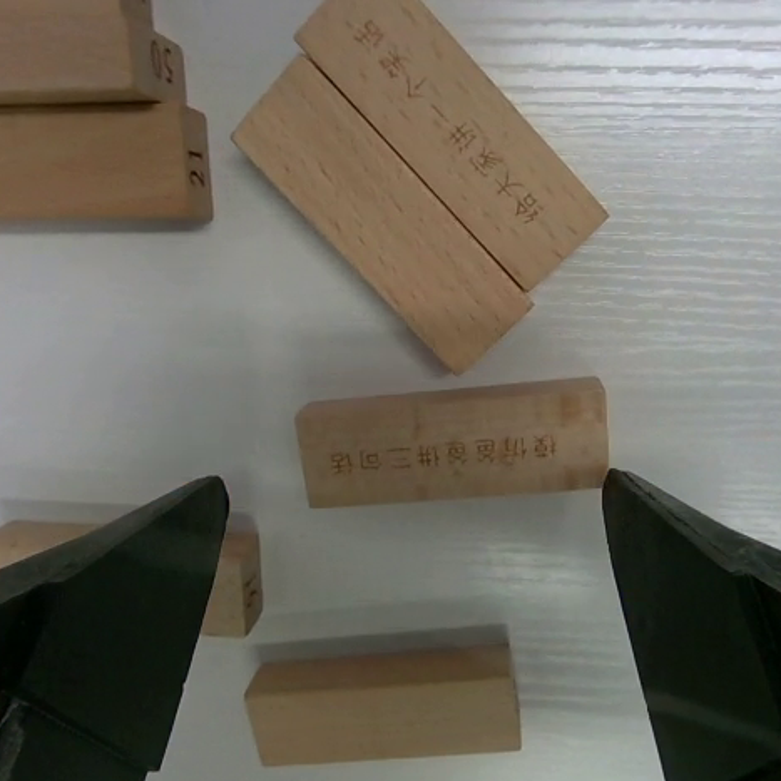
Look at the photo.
If a vertical line is drawn on the image halfway between the light-tan wood block at (305, 134) and the long block at (77, 163), is the light-tan wood block at (305, 134) to its right or left? Right
In standard pixel coordinates, does the long block at (77, 163) have a larger x-coordinate than the light-tan wood block at (305, 134)? No
